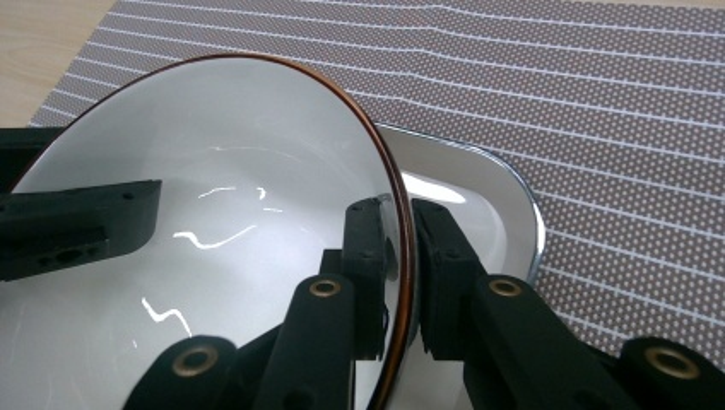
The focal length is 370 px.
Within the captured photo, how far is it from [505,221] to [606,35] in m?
0.090

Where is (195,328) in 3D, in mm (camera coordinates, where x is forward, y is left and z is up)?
(129, 58, -44)

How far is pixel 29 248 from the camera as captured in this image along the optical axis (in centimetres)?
8.0

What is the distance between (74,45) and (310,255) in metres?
0.248

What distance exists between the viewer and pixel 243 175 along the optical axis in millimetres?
122

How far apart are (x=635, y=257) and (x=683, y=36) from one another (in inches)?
3.49

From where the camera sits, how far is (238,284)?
0.134 meters

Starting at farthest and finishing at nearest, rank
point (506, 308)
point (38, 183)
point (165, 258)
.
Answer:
point (165, 258) > point (38, 183) > point (506, 308)

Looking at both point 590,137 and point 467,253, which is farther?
point 590,137

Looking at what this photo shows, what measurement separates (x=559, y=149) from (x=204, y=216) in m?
0.129

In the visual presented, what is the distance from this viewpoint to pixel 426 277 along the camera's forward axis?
0.245ft

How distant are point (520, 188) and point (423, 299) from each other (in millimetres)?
63

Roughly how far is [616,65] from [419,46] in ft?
0.257

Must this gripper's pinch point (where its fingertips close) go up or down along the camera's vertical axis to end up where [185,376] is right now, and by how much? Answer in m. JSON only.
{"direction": "down", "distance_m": 0.017}

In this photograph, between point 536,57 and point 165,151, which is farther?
point 536,57

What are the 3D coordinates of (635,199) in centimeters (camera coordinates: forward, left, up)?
(12.2, -9.1, 0.2)

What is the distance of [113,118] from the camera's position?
0.094m

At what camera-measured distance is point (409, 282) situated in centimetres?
7.0

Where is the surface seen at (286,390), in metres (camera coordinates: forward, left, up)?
(0.046, 0.009, -0.023)

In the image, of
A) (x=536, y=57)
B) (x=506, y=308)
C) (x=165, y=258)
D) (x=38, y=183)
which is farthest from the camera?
(x=536, y=57)

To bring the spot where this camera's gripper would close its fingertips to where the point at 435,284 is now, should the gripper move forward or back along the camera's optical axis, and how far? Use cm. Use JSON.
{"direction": "back", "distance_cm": 4.2}

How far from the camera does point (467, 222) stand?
5.16 inches

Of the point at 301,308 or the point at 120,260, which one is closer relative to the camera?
the point at 301,308

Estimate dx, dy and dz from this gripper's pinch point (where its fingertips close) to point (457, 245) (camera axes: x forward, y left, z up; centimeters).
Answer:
(-3.9, -1.0, -0.1)

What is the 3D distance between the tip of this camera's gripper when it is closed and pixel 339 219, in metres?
0.017

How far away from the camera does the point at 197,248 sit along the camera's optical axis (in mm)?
131

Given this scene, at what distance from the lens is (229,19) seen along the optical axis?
0.701 feet
